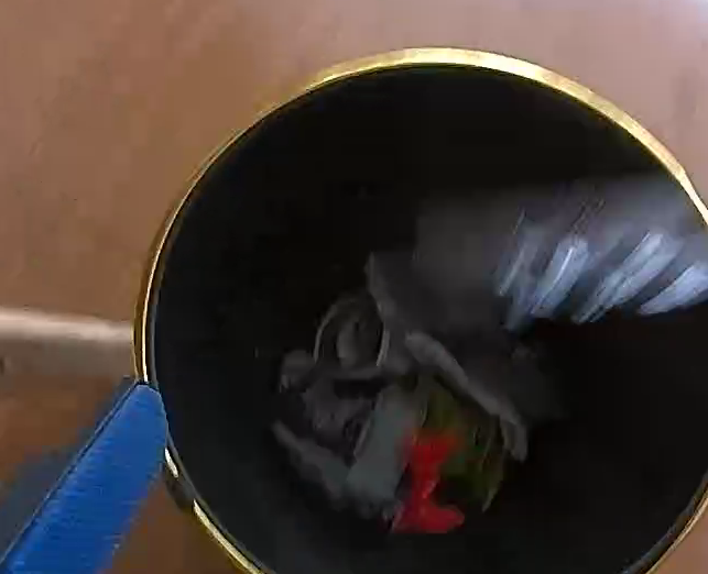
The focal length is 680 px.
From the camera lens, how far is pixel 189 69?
1.978ft

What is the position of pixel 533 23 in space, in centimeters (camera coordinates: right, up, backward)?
(17.8, 26.4, -62.7)

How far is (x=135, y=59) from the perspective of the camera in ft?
1.987

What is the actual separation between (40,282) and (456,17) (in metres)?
0.465

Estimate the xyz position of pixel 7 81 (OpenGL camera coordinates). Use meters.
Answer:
(-0.355, 0.192, -0.597)

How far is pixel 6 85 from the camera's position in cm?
59.6

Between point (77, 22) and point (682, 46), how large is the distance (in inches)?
25.10

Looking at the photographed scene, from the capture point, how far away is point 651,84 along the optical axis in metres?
0.608

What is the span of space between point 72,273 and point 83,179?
0.284 ft

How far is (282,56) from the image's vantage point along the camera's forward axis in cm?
61.0

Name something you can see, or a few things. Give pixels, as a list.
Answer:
- black gold-rimmed bin (210, 194)

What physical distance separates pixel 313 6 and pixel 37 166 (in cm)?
30.9

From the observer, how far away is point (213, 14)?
2.046 feet

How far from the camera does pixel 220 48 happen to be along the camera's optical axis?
61.1cm

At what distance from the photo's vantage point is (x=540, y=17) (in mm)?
631
